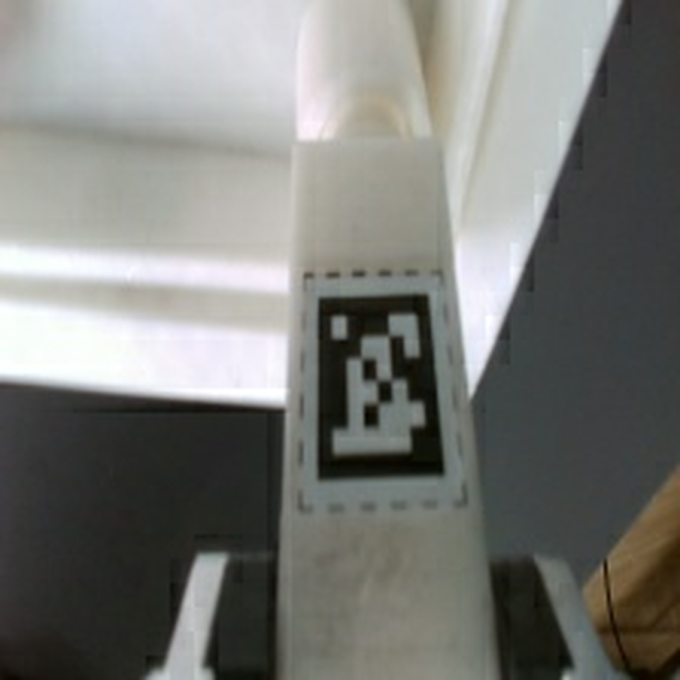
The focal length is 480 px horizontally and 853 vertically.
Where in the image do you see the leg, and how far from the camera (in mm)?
(371, 335), 75 mm

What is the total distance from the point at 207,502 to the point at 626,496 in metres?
0.222

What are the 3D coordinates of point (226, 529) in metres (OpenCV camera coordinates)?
(-0.063, 0.058, 0.254)

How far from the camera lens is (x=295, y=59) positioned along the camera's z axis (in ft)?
0.434

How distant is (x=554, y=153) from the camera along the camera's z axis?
0.116 m

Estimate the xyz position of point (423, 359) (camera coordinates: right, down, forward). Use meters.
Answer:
(0.012, 0.002, 0.074)

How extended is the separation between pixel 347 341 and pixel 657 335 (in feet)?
0.588

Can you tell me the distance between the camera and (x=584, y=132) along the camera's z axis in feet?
0.496

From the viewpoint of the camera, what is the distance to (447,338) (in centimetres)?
7.6

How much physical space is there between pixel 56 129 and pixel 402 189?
107mm

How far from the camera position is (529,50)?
10.4 centimetres

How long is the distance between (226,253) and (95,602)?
21.6 centimetres

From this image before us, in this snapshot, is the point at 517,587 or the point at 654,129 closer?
the point at 517,587

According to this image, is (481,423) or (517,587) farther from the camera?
(481,423)

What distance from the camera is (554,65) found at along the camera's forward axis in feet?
0.346

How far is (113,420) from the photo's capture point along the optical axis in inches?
8.10

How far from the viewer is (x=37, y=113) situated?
0.444ft
